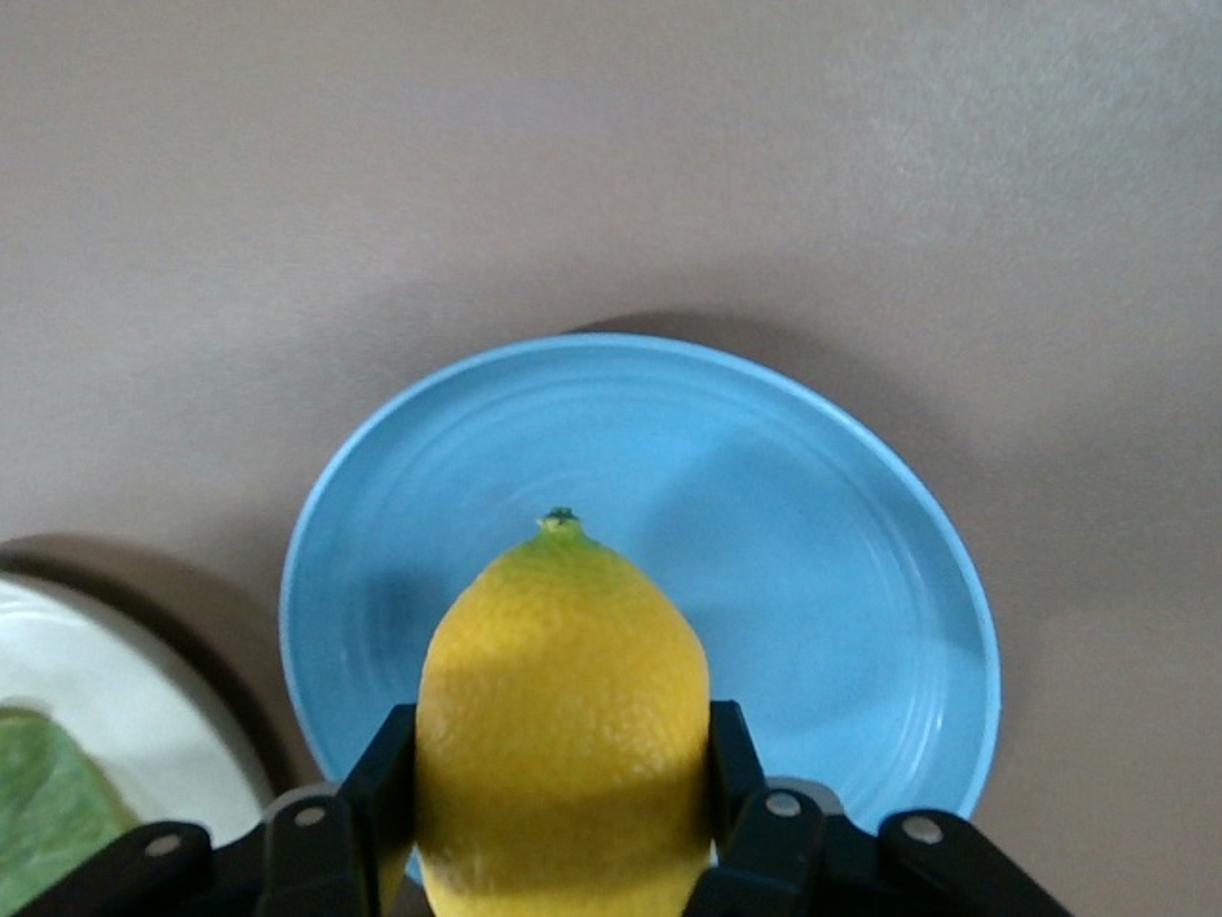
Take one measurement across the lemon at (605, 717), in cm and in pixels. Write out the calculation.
True size ≈ 5.7 cm
Edges: (417, 717), (709, 717)
Size in the image = 709 - 417 = 292 px
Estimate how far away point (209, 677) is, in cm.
26.9
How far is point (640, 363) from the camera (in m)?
0.190
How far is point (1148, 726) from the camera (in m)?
0.207
